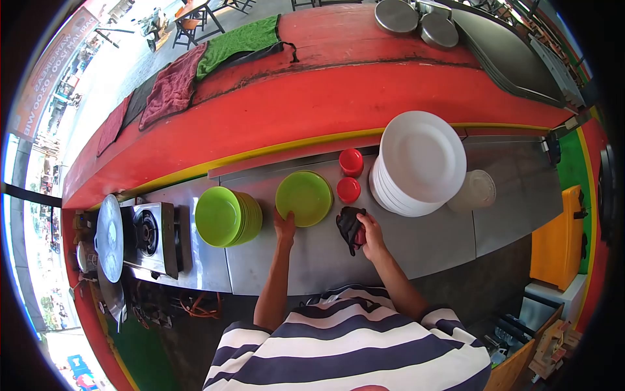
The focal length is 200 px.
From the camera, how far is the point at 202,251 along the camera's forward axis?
0.74 metres

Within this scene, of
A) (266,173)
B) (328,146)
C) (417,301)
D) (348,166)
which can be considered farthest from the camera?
(266,173)

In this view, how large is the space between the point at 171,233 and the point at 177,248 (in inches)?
3.17

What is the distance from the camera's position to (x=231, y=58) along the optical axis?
345 mm

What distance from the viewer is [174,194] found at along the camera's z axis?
0.82 metres

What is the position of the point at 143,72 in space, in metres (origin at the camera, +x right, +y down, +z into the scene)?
(-4.107, -3.028, 2.841)

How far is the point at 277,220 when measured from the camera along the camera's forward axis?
0.59 m

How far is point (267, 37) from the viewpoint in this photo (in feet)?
1.17

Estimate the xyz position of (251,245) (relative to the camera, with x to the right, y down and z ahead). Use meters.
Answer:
(-0.222, 0.189, 0.718)

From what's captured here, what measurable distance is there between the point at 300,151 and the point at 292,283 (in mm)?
481

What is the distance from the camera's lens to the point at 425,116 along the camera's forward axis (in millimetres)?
403

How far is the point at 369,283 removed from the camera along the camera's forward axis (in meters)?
0.66

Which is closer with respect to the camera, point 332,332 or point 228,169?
point 332,332

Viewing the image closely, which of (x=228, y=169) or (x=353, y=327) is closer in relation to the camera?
(x=353, y=327)

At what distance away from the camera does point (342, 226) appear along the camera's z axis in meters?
0.54

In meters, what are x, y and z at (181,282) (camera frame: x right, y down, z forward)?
(-0.620, 0.415, 0.746)

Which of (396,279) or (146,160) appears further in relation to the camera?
(146,160)

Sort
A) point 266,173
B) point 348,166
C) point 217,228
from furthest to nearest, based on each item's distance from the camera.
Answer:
point 266,173 > point 348,166 > point 217,228

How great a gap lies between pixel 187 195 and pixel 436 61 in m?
1.05

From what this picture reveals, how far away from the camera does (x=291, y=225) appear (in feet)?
1.89

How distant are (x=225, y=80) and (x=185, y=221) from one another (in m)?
0.71

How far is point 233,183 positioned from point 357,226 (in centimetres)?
52.9

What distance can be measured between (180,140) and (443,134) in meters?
0.70
